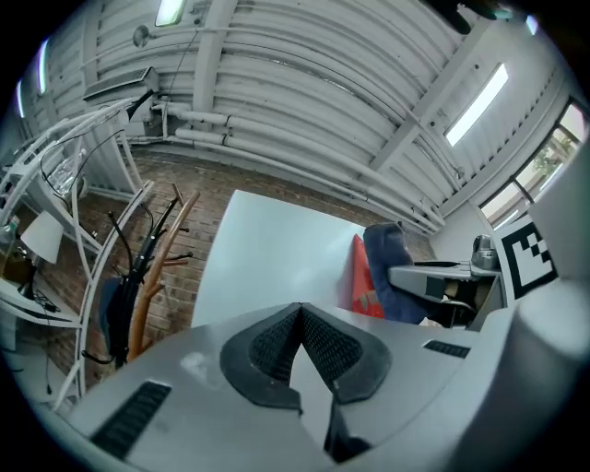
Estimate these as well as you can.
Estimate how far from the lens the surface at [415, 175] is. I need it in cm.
~151.7 centimeters

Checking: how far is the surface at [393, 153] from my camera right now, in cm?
~115.6 centimeters

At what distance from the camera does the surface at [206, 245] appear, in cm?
~73.2 centimeters

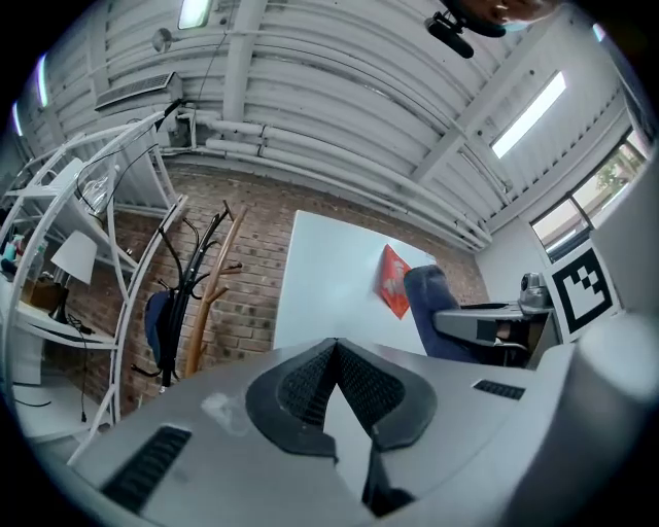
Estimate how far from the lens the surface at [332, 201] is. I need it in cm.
~140.0 centimeters

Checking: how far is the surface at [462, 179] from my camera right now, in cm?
~148.3 centimeters

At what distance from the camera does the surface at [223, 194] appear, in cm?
~100.6 centimeters

